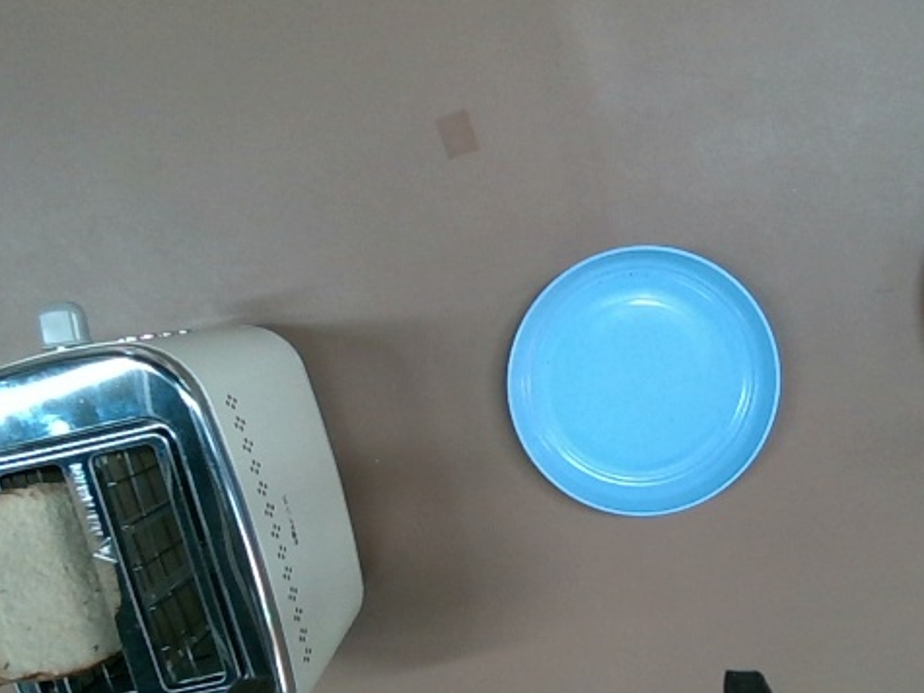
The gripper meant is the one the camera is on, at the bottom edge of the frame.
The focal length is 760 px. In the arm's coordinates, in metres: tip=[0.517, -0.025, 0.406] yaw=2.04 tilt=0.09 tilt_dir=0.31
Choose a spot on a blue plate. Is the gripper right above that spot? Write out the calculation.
Blue plate: at (644, 366)
Spot straight below the gripper: (546, 391)
Offset right in the picture ≈ 0.074 m
Offset up in the picture ≈ 0.016 m
Picture right, in the arm's axes = (cos(yaw), sin(yaw)) = (cos(2.04), sin(2.04)) = (-0.452, 0.892)
Picture up, in the arm's axes = (-sin(yaw), cos(yaw)) = (-0.892, -0.452)
Move = offset right × picture right + offset up × picture up = 0.074 × (-0.452, 0.892) + 0.016 × (-0.892, -0.452) = (-0.048, 0.059) m
Goal = tip + move = (0.517, -0.025) + (-0.048, 0.059) = (0.469, 0.034) m
Distance to move = √((-0.048)² + 0.059²) = 0.076 m
Lined up (within 0.02 m)? 0.076 ≥ 0.02, so no
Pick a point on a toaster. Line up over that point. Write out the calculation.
Toaster: at (185, 442)
Spot straight below the gripper: (546, 391)
Offset right in the picture ≈ -0.186 m
Offset up in the picture ≈ 0.005 m (measured parallel to the ground, though from here the point appears below the landing spot)
Picture right, in the arm's axes = (cos(yaw), sin(yaw)) = (cos(2.04), sin(2.04)) = (-0.452, 0.892)
Picture up, in the arm's axes = (-sin(yaw), cos(yaw)) = (-0.892, -0.452)
Move = offset right × picture right + offset up × picture up = -0.186 × (-0.452, 0.892) + 0.005 × (-0.892, -0.452) = (0.080, -0.168) m
Goal = tip + move = (0.517, -0.025) + (0.080, -0.168) = (0.597, -0.193) m
Distance to move = √(0.080² + (-0.168)²) = 0.186 m
Lined up to begin with (within 0.02 m)? 0.186 ≥ 0.02, so no
